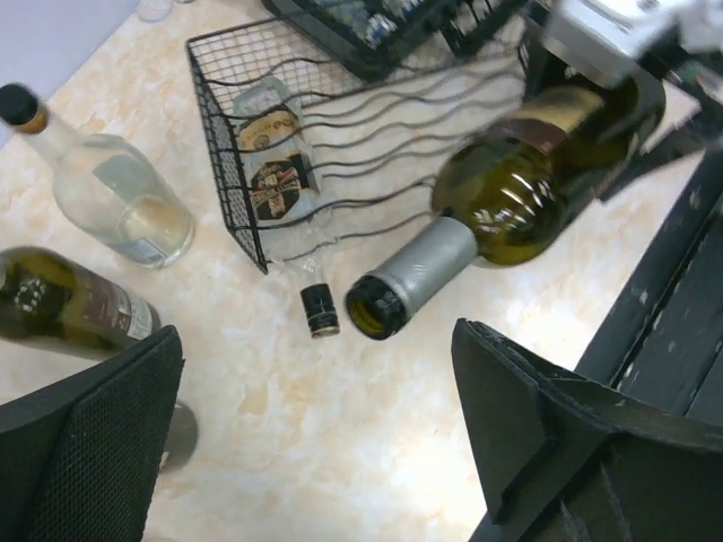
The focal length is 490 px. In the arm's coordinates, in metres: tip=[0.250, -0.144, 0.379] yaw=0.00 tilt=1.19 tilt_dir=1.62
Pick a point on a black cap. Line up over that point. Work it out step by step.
Black cap: at (316, 294)
Going straight down, the gripper lands at: (367, 403)
Error right in the image ≈ -0.044 m
Error up in the image ≈ 0.098 m
Image right, in the arm's axes = (cos(yaw), sin(yaw)) = (cos(0.00), sin(0.00)) = (1.000, 0.000)
Image up, in the arm's axes = (-sin(yaw), cos(yaw)) = (0.000, 1.000)
Move = error right * image right + error up * image up = -0.044 * (1.000, 0.000) + 0.098 * (0.000, 1.000) = (-0.044, 0.098) m
Target = tip + move = (0.250, -0.144) + (-0.044, 0.098) = (0.206, -0.046) m
Distance to move = sqrt((-0.044)^2 + 0.098^2) = 0.107 m
Lined up already (within 0.02 m)? 0.107 >= 0.02, so no
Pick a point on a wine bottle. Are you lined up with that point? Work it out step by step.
Wine bottle: at (532, 166)
Going straight down, the gripper lands at: (367, 403)
Error right in the image ≈ 0.096 m
Error up in the image ≈ 0.099 m
Image right, in the arm's axes = (cos(yaw), sin(yaw)) = (cos(0.00), sin(0.00)) = (1.000, 0.000)
Image up, in the arm's axes = (-sin(yaw), cos(yaw)) = (0.000, 1.000)
Move = error right * image right + error up * image up = 0.096 * (1.000, 0.000) + 0.099 * (0.000, 1.000) = (0.096, 0.099) m
Target = tip + move = (0.250, -0.144) + (0.096, 0.099) = (0.346, -0.045) m
Distance to move = sqrt(0.096^2 + 0.099^2) = 0.138 m
Lined up (within 0.02 m)? 0.138 >= 0.02, so no
